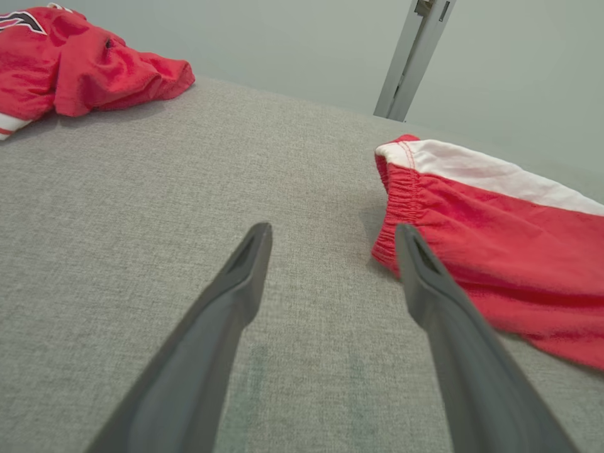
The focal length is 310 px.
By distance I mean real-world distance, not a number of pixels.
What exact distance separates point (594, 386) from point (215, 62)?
2.372ft

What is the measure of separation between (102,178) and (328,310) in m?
0.168

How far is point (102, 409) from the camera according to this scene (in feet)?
0.409

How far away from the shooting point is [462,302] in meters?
0.071

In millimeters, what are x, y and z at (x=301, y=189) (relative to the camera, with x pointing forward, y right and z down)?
(233, 0, -29)

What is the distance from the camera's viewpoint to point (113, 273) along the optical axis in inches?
6.38

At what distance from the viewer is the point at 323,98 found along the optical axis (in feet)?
2.182

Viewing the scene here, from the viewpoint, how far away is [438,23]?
554 millimetres

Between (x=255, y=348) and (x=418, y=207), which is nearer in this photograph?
(x=255, y=348)

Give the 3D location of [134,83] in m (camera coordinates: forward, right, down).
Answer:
(0.246, -0.133, -0.114)

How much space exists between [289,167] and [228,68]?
0.495 meters

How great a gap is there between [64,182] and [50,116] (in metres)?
0.093

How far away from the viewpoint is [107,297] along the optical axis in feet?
0.503

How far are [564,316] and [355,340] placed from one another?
0.128 metres

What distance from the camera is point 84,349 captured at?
0.137m

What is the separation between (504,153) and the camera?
38.4 centimetres

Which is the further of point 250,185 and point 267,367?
point 250,185

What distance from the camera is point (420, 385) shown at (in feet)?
0.491

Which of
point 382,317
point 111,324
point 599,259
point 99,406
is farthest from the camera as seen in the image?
point 599,259

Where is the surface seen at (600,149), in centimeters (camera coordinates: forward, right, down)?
(71.6, 78.1, -20.1)

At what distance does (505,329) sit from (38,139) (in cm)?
33.9

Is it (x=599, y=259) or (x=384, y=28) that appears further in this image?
(x=384, y=28)

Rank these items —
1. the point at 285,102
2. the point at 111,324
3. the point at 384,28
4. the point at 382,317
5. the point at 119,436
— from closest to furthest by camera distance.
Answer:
the point at 119,436 < the point at 111,324 < the point at 382,317 < the point at 285,102 < the point at 384,28
